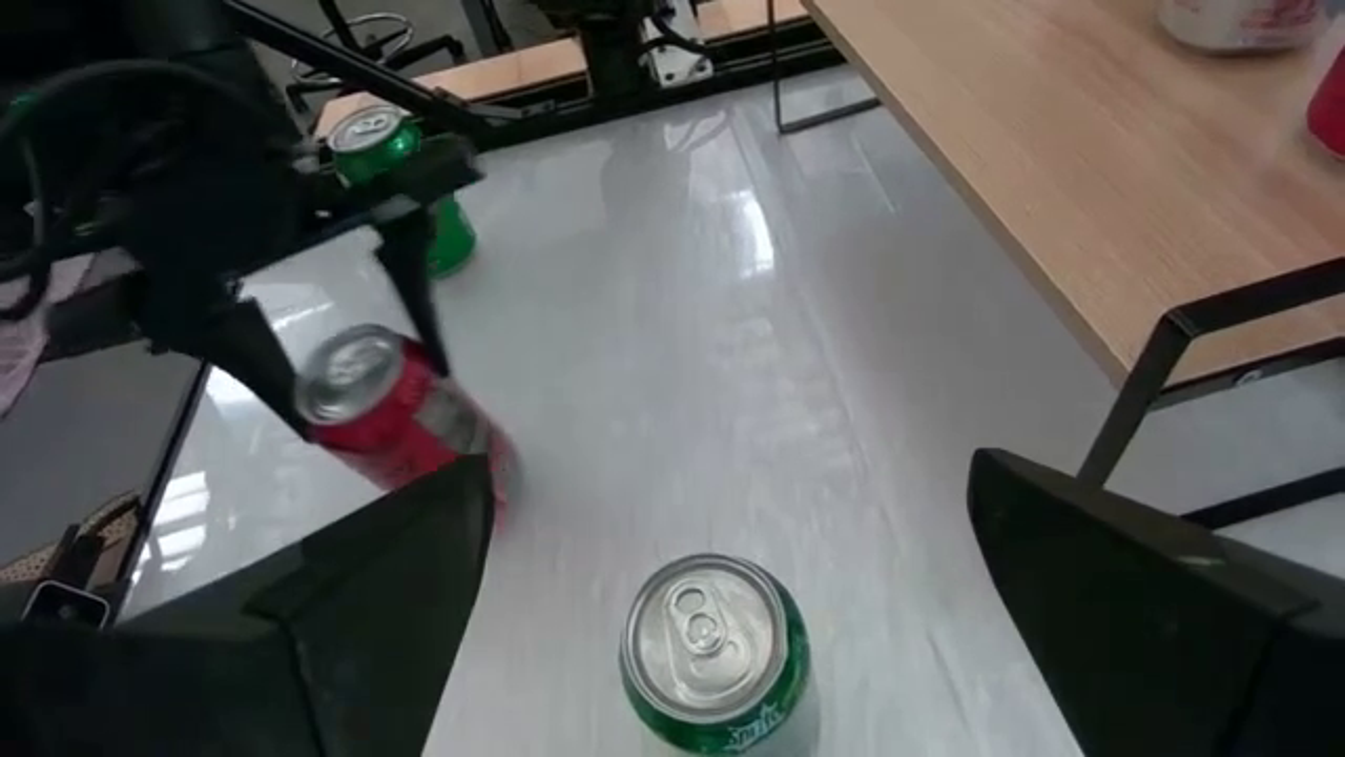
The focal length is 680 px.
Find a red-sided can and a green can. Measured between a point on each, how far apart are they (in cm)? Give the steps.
Red-sided can: at (394, 417), depth ≈ 30.0 cm
Green can: at (717, 638), depth ≈ 22.1 cm
Difference in the image plane ≈ 15.3 cm
Depth difference = 30.0 − 22.1 = 7.9 cm
Total distance = √(difference in the image plane² + depth difference²) = √(15.3² + 7.9²) = 17.2 cm
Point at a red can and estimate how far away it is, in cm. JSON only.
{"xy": [1329, 101], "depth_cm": 25.5}
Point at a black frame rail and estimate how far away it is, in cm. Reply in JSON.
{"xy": [1310, 284], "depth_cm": 19.1}
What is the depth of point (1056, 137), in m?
0.300
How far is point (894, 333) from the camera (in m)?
0.437
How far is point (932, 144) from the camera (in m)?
0.315
